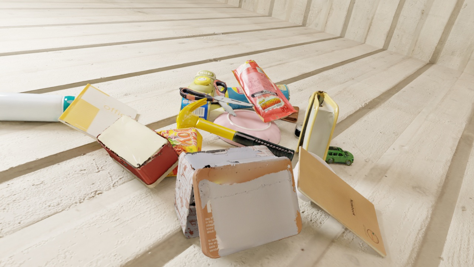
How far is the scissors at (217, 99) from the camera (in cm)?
94.1
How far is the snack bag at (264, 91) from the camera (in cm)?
98.1
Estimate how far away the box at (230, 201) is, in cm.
55.9
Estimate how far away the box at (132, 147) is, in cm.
67.1
